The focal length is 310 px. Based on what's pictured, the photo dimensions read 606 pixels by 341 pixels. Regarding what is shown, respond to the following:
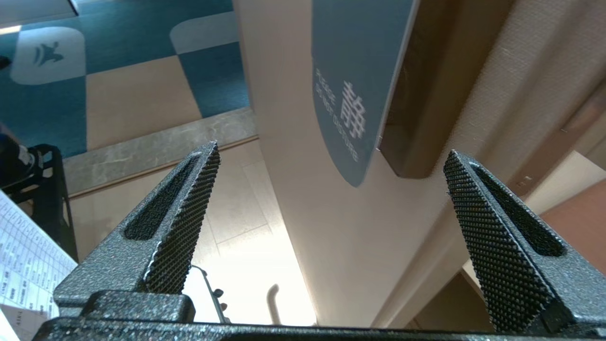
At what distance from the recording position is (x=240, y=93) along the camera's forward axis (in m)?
1.691

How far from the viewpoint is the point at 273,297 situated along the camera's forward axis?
3.236 feet

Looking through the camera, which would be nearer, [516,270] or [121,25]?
[516,270]

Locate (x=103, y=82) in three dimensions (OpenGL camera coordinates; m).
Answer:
(-1.146, 0.506, -1.745)

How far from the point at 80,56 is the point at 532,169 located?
244.4cm

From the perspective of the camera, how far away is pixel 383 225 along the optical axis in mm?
289

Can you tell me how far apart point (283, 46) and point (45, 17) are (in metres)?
2.688

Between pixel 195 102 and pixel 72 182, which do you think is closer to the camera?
pixel 72 182

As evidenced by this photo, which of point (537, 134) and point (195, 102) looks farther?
point (195, 102)

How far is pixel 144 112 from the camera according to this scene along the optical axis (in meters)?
1.570

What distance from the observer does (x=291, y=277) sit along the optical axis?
3.374ft

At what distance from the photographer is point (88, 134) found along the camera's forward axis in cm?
146.8

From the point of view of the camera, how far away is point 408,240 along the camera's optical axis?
24.7 centimetres

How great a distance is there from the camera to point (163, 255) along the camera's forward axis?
7.7cm

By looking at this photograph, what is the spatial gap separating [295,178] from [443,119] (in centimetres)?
54.6

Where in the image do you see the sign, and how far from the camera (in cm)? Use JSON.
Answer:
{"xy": [355, 89], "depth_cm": 15.3}

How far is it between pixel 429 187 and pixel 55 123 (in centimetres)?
188.7

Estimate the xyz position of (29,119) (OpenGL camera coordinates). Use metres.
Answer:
(-1.389, 0.258, -1.541)
